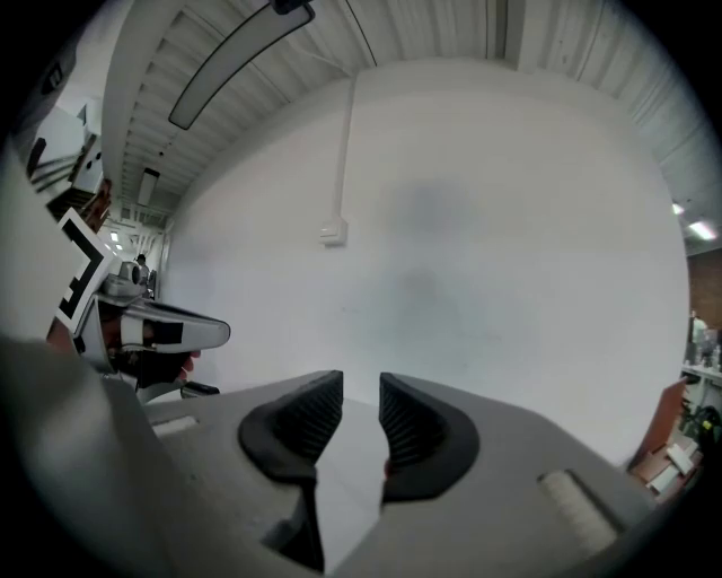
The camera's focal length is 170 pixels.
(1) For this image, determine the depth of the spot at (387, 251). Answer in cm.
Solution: That's 52.1 cm.
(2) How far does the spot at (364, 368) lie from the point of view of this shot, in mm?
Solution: Maybe 519 mm.
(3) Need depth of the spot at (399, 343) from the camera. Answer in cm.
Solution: The spot at (399, 343) sits about 48.8 cm away.
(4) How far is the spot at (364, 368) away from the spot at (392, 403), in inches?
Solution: I get 18.8 in.
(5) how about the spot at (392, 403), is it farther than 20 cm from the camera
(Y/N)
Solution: N
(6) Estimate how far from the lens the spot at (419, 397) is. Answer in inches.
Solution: About 2.6 in.
